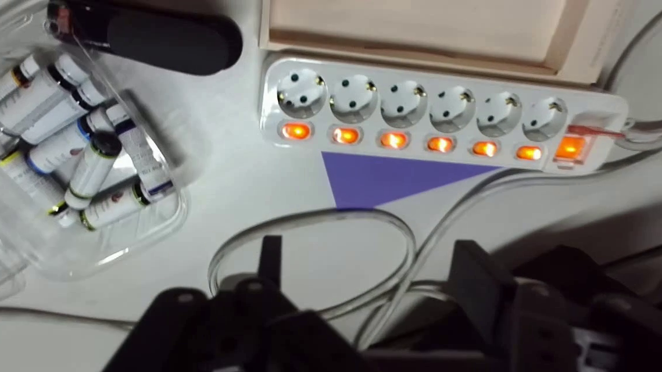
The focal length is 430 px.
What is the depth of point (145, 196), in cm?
38.1
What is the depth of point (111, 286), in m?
0.448
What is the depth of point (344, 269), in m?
0.469
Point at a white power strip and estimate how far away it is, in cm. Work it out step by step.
Location: (340, 106)
Endpoints: (438, 160), (448, 75)
Span in the image = √((448 - 438)² + (160 - 75)²) = 86 px
Real span ≈ 7.3 cm
Distance from the camera = focal length × real span / span in the image = 430 × 7.3 / 86 = 36.5 cm
